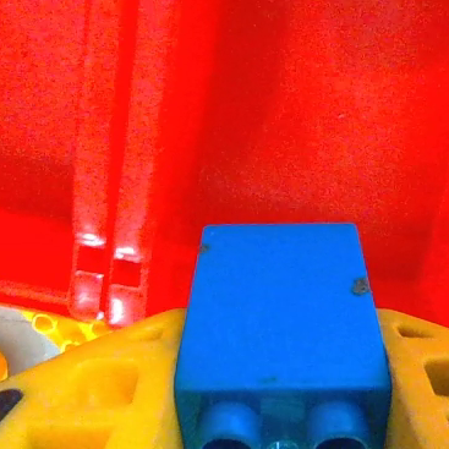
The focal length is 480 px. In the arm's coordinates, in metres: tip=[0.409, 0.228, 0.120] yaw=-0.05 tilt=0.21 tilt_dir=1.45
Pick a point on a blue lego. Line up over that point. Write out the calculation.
Blue lego: at (280, 315)
Spot straight below the gripper: (282, 338)
Offset right in the picture ≈ -0.001 m
Offset up in the picture ≈ 0.013 m
Picture right, in the arm's axes = (cos(yaw), sin(yaw)) = (cos(-0.05), sin(-0.05)) = (0.999, -0.050)
Picture up, in the arm's axes = (-sin(yaw), cos(yaw)) = (0.050, 0.999)
Move = offset right × picture right + offset up × picture up = -0.001 × (0.999, -0.050) + 0.013 × (0.050, 0.999) = (0.000, 0.013) m
Target = tip + move = (0.409, 0.228) + (0.000, 0.013) = (0.409, 0.241) m
Distance to move = √(0.000² + 0.013²) = 0.013 m
Lined up before the move (within 0.02 m)? 0.013 < 0.02, so yes
